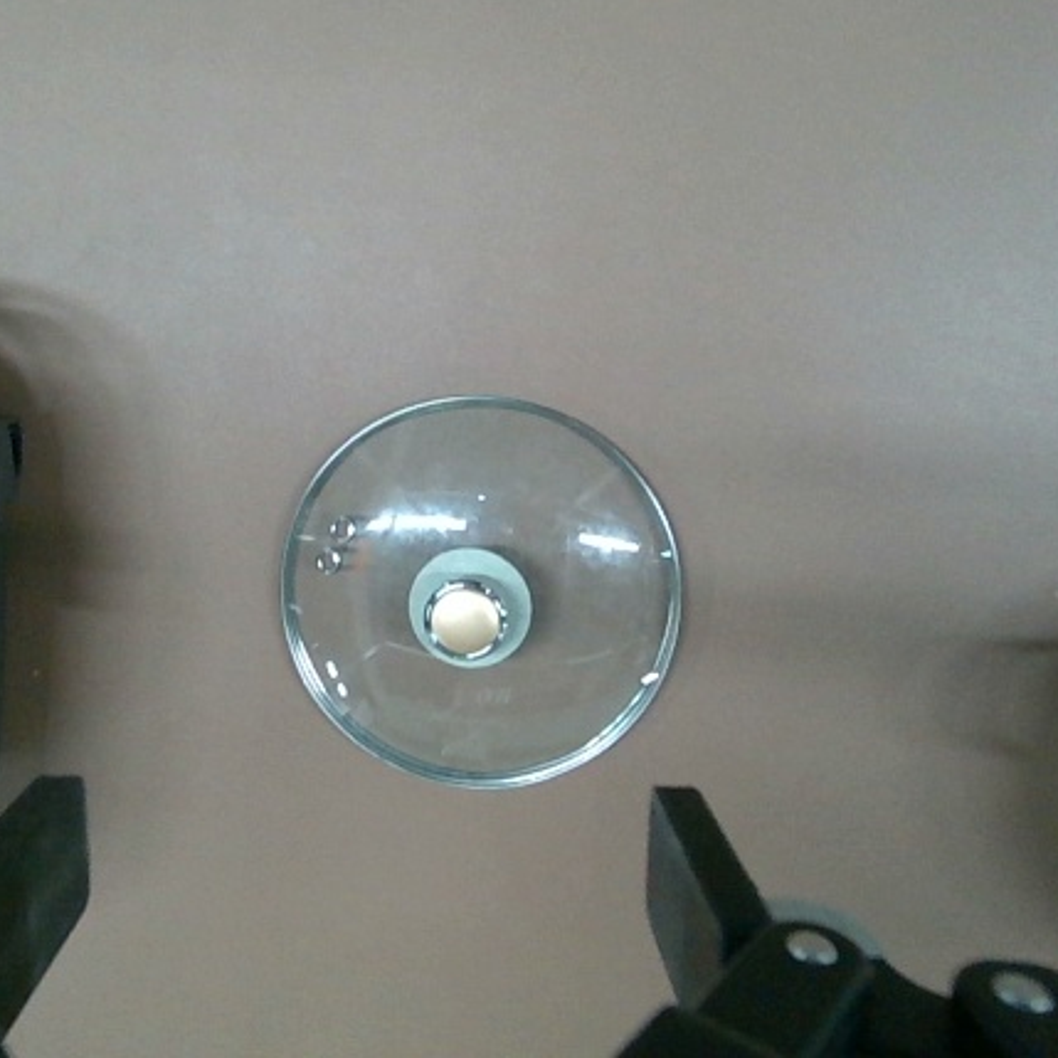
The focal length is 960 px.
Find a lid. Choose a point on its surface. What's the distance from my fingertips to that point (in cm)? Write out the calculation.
Where the fingertips would meet: pixel (369, 838), depth ≈ 16.4 cm
Lid: pixel (484, 578), depth ≈ 53.5 cm
Forward = object depth − fingertip depth = 53.5 − 16.4 = 37.1 cm
Right of the fingertips ≈ 4.1 cm
Down from the fingertips ≈ -0.5 cm
Straight-line distance = √(forward² + right² + down²) = √(37.1² + 4.1² + (-0.5)²) = 37.3 cm
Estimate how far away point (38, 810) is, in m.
0.137
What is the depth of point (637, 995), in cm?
59.7
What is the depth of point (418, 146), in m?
0.552
